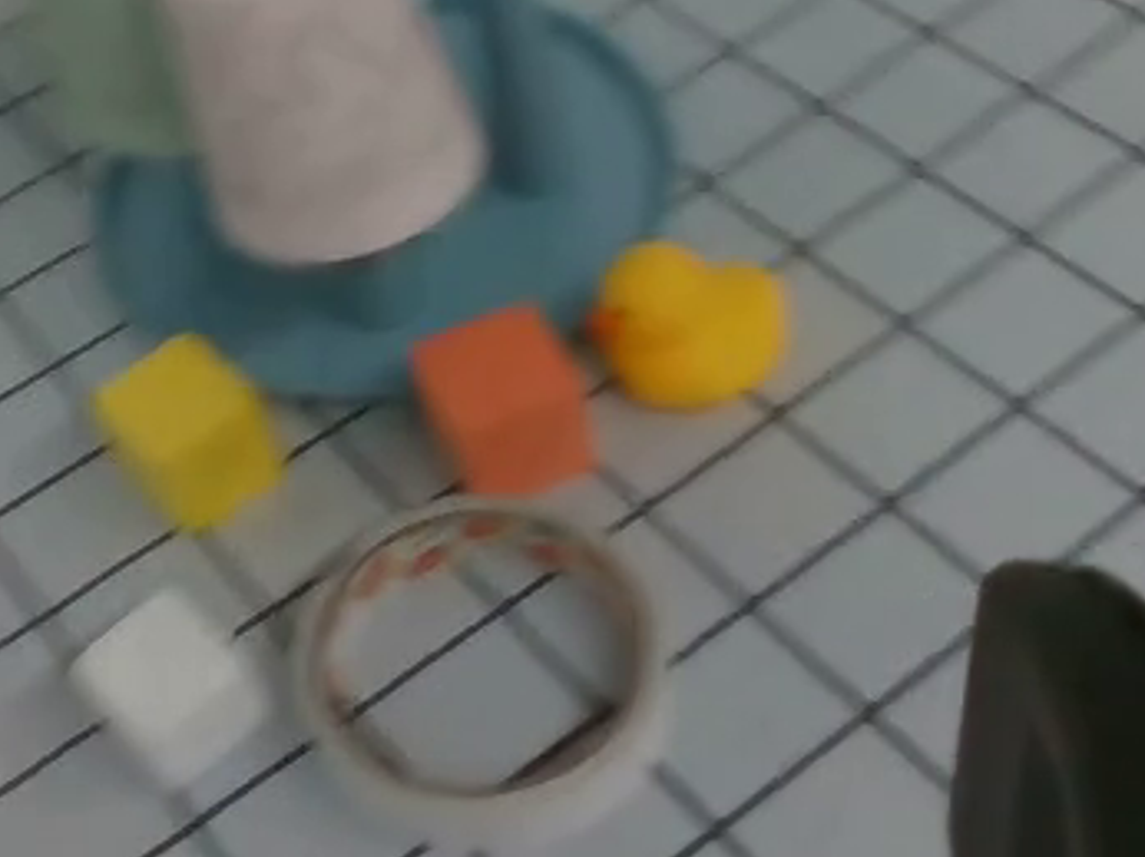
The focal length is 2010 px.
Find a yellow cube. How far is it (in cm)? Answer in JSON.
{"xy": [190, 425], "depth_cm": 52.9}
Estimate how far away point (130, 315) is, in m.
0.607
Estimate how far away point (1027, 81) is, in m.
0.621
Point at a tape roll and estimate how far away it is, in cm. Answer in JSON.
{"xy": [600, 762], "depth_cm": 46.4}
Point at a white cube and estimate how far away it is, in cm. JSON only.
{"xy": [160, 673], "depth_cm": 48.4}
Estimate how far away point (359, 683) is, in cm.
50.1
